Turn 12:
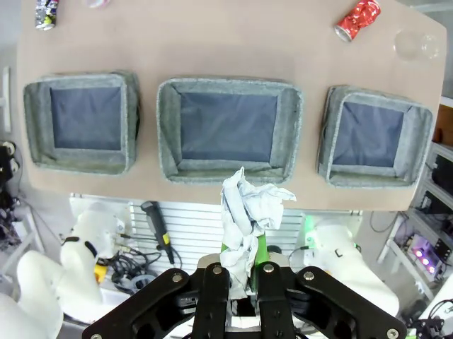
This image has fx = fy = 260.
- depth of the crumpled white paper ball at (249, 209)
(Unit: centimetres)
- 13.2 cm
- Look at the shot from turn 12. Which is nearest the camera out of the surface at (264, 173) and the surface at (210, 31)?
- the surface at (210, 31)
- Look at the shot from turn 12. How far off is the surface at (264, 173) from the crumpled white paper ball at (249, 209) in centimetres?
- 46.0 cm
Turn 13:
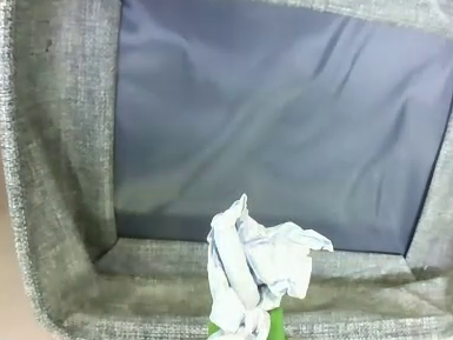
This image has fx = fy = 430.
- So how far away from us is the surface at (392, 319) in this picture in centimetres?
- 24.9 cm
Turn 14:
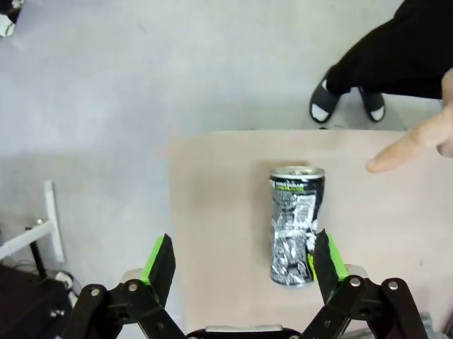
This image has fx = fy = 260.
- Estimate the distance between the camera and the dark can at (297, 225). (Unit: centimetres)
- 21.8 cm
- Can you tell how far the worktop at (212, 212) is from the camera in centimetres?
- 26.3 cm
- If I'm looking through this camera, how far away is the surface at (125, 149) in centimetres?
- 114.2 cm
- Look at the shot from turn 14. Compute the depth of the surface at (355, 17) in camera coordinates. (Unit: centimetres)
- 102.3 cm
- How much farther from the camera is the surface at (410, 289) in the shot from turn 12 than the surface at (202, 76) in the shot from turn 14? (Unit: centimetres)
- 113.3 cm
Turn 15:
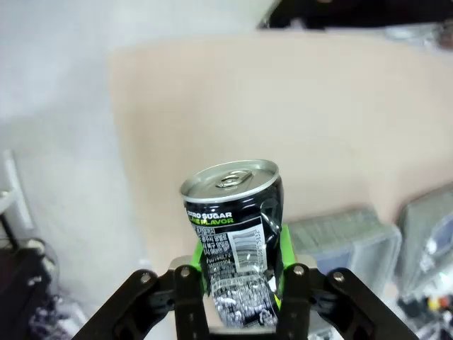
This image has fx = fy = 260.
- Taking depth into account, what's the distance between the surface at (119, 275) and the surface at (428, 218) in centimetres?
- 156.9 cm
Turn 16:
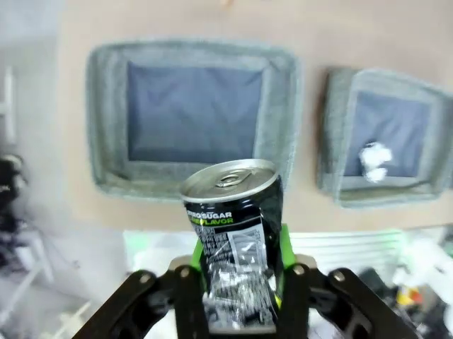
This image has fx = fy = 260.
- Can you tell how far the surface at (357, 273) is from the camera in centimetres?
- 72.4 cm
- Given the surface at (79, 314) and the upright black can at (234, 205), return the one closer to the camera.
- the upright black can at (234, 205)
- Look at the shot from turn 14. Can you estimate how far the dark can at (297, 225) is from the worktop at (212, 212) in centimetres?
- 9.0 cm
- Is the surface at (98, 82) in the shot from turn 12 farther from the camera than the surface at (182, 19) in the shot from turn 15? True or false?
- false
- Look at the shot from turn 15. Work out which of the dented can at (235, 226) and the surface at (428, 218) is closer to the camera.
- the dented can at (235, 226)
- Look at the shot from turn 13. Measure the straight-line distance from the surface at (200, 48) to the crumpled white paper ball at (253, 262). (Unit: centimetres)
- 14.2 cm
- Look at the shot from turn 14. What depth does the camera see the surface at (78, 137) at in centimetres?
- 114.5 cm
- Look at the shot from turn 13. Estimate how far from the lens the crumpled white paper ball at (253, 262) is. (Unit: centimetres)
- 13.3 cm
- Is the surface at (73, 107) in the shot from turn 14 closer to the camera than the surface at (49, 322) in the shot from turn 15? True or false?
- true
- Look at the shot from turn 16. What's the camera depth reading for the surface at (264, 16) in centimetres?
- 34.4 cm
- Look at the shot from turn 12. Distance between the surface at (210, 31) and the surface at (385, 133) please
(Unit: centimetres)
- 49.9 cm
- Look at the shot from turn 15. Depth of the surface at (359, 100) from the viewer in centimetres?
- 32.4 cm
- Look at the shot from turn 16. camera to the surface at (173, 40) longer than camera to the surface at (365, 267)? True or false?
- false
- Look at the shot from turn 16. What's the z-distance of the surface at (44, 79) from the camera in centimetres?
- 110.6 cm
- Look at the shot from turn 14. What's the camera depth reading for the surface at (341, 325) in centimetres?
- 7.4 cm
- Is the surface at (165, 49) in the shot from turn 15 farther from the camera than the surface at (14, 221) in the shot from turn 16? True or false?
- false
